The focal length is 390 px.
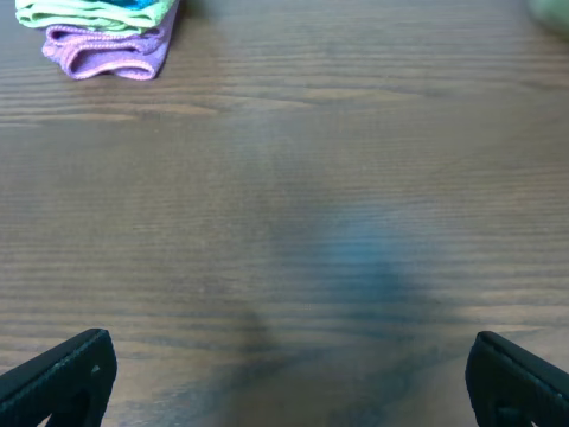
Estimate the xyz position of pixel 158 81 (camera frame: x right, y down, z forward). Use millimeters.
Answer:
(-106, -111, 322)

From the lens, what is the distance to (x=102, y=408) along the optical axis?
0.09 m

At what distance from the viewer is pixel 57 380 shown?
74 millimetres

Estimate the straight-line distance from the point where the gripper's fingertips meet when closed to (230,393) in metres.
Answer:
0.10

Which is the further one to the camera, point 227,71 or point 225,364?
point 227,71

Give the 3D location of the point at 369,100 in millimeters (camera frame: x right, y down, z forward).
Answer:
(66, -88, 297)

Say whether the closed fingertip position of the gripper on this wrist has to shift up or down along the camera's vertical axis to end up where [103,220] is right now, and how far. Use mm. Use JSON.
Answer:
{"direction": "up", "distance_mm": 30}

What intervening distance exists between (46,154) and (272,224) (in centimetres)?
17.7

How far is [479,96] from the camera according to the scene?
0.967ft

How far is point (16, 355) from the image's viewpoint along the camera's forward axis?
0.647ft

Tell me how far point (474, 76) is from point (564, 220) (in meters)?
0.14

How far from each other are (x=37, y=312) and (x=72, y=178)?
0.315ft

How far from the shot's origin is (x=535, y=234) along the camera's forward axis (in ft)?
0.73

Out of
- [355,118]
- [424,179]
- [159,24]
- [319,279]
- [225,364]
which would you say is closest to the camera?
[225,364]

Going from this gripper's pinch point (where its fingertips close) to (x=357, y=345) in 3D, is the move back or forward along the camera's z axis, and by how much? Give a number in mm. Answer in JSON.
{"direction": "forward", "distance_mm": 98}

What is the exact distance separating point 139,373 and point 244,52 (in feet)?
0.88

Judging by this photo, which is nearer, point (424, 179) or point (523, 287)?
point (523, 287)

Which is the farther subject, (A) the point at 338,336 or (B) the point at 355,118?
(B) the point at 355,118

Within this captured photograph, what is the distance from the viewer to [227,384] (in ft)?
0.61

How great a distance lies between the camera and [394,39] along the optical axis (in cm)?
34.2

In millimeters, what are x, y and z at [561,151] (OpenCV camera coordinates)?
(189, -43, 260)

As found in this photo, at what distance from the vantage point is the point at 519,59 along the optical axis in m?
0.32

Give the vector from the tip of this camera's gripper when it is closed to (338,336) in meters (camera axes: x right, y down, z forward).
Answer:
(0.028, 0.029, 0.101)

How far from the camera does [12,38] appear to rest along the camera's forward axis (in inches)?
14.58

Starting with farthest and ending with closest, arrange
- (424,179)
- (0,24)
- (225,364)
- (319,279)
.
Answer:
1. (0,24)
2. (424,179)
3. (319,279)
4. (225,364)

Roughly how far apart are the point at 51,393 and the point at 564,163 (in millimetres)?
302

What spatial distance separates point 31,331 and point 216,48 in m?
0.27
